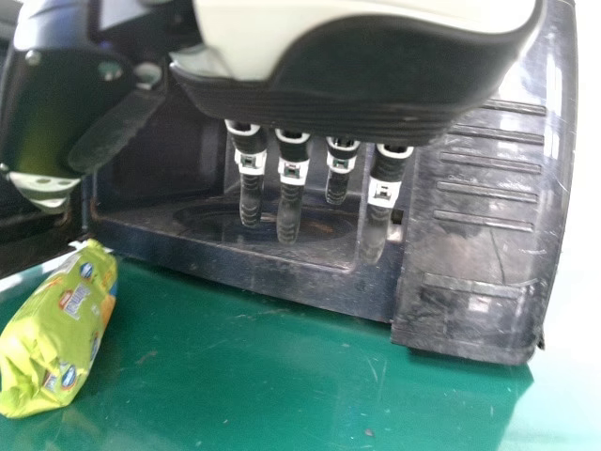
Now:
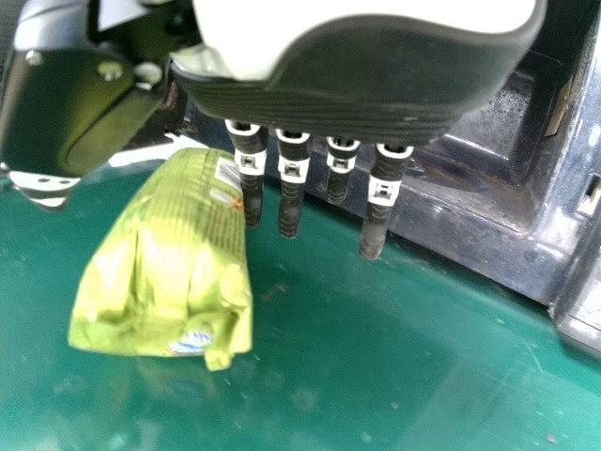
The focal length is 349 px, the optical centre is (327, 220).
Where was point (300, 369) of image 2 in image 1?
[158, 406]
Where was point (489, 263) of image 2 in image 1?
[330, 299]
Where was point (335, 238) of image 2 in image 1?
[206, 306]
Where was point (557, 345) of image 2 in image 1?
[401, 355]
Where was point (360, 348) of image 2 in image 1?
[206, 386]
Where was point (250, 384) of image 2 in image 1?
[121, 418]
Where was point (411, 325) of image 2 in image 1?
[256, 363]
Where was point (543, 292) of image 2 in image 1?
[381, 313]
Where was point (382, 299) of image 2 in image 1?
[235, 348]
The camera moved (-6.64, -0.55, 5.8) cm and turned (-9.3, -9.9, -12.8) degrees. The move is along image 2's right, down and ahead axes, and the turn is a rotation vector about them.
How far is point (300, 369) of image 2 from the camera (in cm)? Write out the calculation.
Match in image 1: (158, 406)
Lens distortion: too large to triangulate
Depth: about 12.8 cm
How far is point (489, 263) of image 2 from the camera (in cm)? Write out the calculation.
Match in image 1: (330, 299)
Lens distortion: too large to triangulate
Depth: about 21.8 cm
